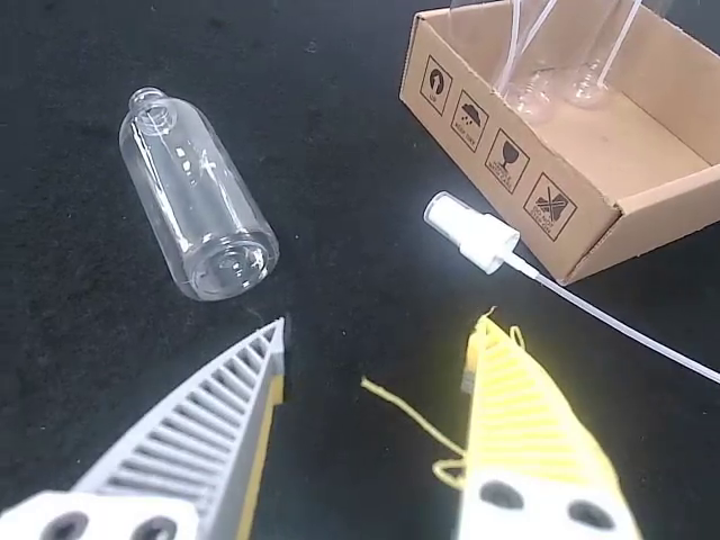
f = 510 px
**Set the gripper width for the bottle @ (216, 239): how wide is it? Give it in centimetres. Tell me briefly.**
The width across the bottle @ (216, 239) works out to 4.2 centimetres.

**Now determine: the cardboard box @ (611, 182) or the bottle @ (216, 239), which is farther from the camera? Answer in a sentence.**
Out of the cardboard box @ (611, 182) and the bottle @ (216, 239), the one further from the camera is the cardboard box.

